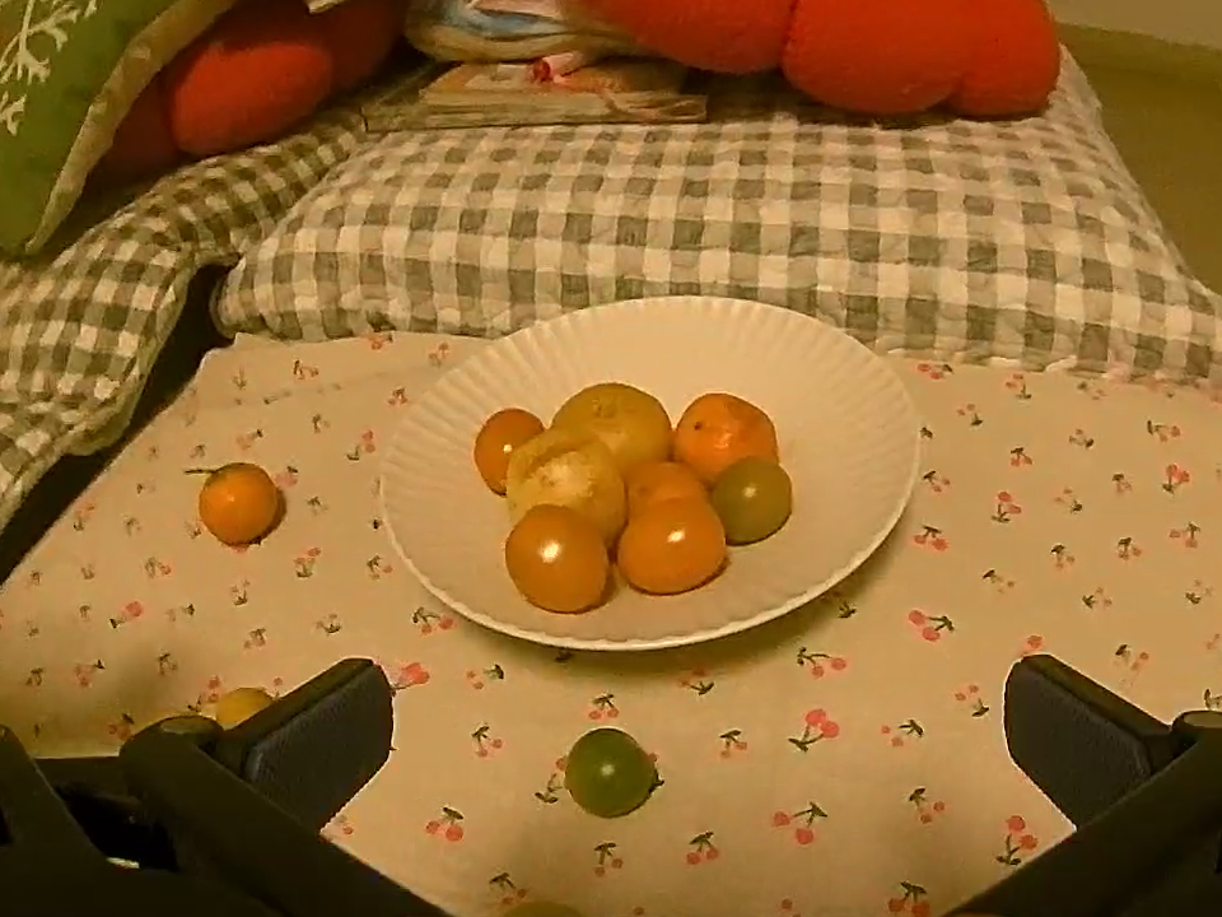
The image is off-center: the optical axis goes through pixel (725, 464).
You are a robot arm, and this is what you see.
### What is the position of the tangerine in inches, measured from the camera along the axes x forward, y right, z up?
13.1, -7.0, -0.7

